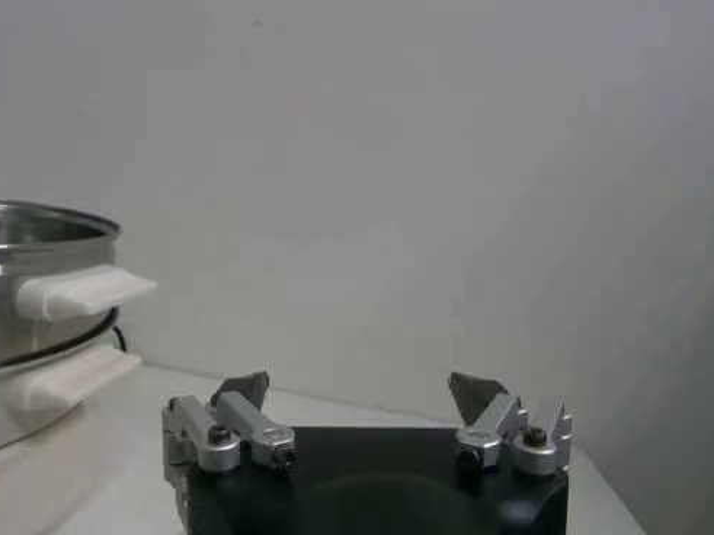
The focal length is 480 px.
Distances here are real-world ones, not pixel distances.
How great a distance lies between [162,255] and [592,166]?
53.6 cm

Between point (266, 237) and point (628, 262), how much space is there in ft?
1.39

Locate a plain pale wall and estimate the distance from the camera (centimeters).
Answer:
(451, 175), 55.0 centimeters

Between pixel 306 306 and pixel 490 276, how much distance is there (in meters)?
0.23

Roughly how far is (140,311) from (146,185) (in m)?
0.17

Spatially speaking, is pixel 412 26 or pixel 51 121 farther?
pixel 51 121

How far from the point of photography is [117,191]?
2.057ft

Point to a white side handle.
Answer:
[83,292]

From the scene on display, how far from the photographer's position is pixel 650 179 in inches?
20.36

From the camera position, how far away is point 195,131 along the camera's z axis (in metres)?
0.60

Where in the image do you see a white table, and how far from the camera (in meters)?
[153, 481], 0.398 meters

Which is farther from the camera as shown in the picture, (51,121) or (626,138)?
(51,121)

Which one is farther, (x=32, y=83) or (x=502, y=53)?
(x=32, y=83)

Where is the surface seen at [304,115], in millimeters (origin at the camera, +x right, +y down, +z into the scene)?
(-63, -182, 568)

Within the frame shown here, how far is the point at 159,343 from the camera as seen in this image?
65.3 cm

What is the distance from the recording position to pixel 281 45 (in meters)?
0.56

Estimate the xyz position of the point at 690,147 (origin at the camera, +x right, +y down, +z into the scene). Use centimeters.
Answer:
(34.6, -12.5, 50.6)

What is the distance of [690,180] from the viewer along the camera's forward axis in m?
0.51

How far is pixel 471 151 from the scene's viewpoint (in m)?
0.54

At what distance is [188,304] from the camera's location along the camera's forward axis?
0.64m
